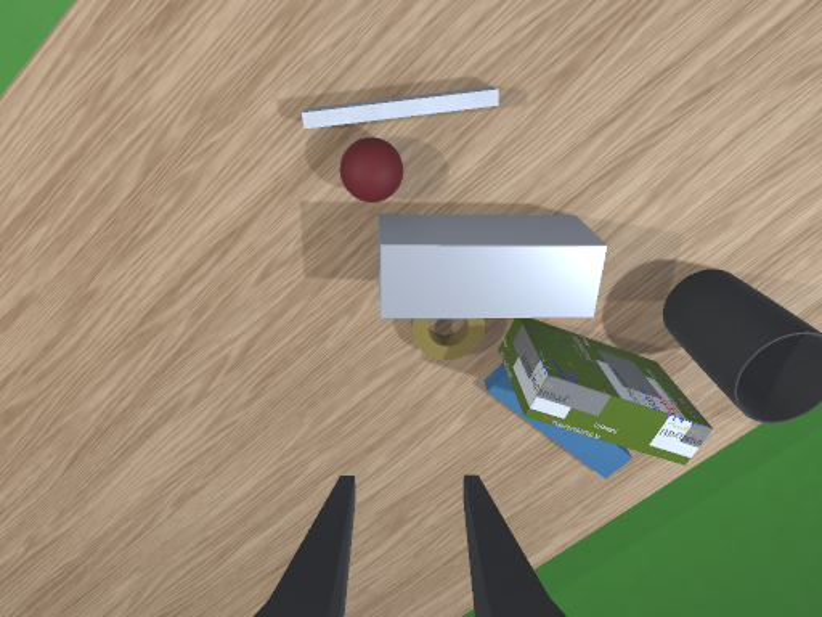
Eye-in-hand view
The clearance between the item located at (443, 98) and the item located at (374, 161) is 1.0 cm.
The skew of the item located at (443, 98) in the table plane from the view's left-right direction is 6°.
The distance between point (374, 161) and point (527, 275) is 12.4 cm.
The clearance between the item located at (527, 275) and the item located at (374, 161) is 1.6 cm.
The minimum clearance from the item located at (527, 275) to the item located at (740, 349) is 8.7 cm.
